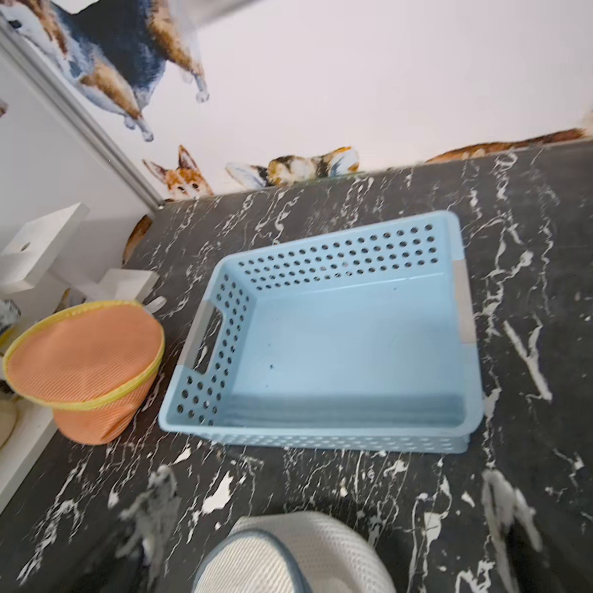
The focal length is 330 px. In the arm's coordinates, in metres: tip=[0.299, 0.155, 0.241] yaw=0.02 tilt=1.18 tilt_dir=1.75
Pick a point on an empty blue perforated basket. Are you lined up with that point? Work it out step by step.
Empty blue perforated basket: at (332, 256)
Where the gripper would land, going straight down: (438, 557)
Gap right in the image ≈ -0.068 m
Gap up in the image ≈ 0.279 m
Image right, in the arm's axes = (cos(yaw), sin(yaw)) = (cos(0.02), sin(0.02)) = (1.000, 0.020)
Image up, in the arm's axes = (-sin(yaw), cos(yaw)) = (-0.020, 1.000)
Move = gap right × image right + gap up × image up = -0.068 × (1.000, 0.020) + 0.279 × (-0.020, 1.000) = (-0.074, 0.278) m
New position = tip + move = (0.299, 0.155) + (-0.074, 0.278) = (0.225, 0.433) m
Length of the move = √((-0.074)² + 0.278²) = 0.288 m
Lined up (within 0.02 m)? 0.288 ≥ 0.02, so no
